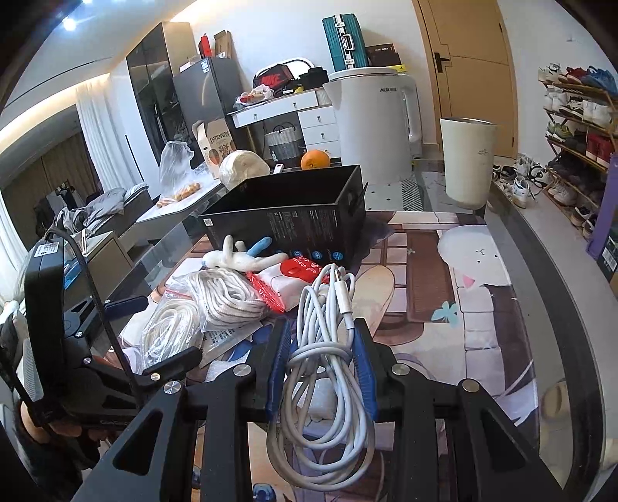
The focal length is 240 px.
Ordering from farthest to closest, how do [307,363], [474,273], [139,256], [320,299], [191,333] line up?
[139,256] > [474,273] > [191,333] > [320,299] > [307,363]

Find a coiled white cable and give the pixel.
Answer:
(323, 371)

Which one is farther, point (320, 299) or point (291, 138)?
point (291, 138)

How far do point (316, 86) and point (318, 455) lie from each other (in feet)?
7.003

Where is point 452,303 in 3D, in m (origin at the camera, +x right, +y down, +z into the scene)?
(0.113, 0.031, 0.180)

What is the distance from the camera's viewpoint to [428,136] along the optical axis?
190.7cm

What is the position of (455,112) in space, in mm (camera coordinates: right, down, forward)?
(1286, -1487, 1632)

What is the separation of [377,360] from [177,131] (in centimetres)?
307.3

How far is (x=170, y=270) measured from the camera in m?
0.327

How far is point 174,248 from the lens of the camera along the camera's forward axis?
391 mm

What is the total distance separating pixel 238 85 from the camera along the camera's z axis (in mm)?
1840

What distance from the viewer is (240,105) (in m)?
1.738

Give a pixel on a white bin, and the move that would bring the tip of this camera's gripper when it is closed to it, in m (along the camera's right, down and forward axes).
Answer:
(468, 162), offset (0.194, -0.175, 0.118)

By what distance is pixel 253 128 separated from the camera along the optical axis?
2102mm

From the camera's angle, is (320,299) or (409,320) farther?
(409,320)

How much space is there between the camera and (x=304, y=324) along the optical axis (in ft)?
0.394

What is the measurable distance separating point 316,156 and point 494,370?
48.3 cm

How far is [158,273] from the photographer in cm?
33.0

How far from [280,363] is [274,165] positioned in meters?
2.447
